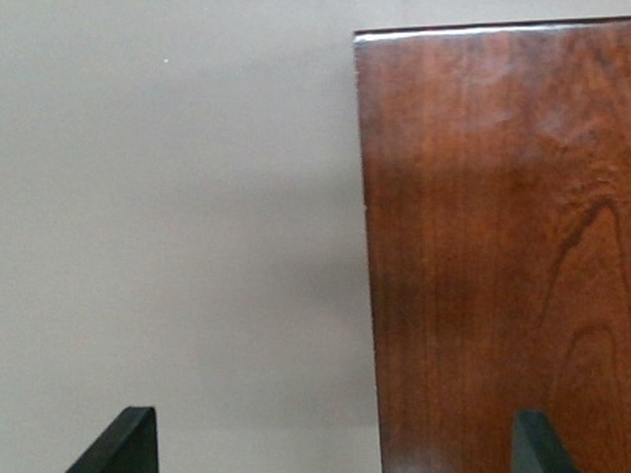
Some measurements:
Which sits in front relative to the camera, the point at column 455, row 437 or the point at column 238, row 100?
the point at column 455, row 437

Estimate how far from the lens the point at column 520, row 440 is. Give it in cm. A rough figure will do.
14 cm

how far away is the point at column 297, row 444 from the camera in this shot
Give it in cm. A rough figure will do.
70 cm

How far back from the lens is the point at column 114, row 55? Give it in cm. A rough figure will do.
60 cm

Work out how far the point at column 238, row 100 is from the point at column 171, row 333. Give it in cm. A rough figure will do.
26 cm

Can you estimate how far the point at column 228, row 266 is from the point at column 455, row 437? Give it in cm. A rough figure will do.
31 cm

